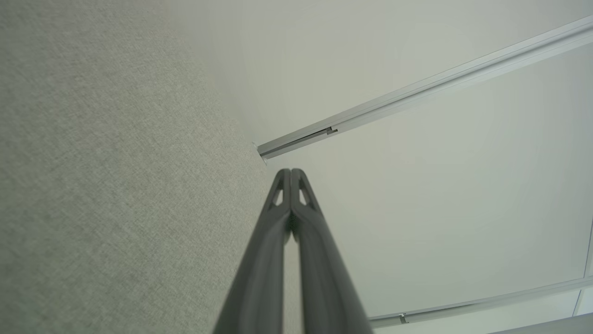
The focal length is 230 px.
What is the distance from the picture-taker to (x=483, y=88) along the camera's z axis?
57.8cm

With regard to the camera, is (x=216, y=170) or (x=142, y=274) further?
(x=216, y=170)

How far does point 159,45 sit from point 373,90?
54.4cm

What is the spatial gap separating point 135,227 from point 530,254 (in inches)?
45.43

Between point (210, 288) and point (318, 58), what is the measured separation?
601 mm

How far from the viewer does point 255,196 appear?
353mm

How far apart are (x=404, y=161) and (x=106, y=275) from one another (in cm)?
72.6

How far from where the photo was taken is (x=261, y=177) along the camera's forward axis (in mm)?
396

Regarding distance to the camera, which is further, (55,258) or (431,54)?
(431,54)

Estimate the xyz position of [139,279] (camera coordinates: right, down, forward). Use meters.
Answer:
(-0.112, 0.085, 0.159)

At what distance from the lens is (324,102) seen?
26.83 inches

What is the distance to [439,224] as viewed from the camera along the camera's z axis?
76.0 cm

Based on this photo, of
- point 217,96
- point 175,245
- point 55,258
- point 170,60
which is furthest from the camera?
point 217,96

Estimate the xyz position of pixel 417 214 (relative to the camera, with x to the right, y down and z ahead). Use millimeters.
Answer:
(412, 181, 760)

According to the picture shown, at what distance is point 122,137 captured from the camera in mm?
185

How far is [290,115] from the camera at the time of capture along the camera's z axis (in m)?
0.713

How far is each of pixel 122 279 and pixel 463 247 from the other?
0.979 m

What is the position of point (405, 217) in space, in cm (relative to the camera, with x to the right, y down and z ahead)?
(37.6, 19.3, 77.2)

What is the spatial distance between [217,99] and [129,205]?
232 mm

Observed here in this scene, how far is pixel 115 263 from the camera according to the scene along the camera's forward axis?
149 mm

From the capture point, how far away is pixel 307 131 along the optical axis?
71.7 cm

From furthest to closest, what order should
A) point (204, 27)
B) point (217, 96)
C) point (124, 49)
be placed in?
point (204, 27) → point (217, 96) → point (124, 49)

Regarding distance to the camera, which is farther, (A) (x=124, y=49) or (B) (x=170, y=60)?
(B) (x=170, y=60)
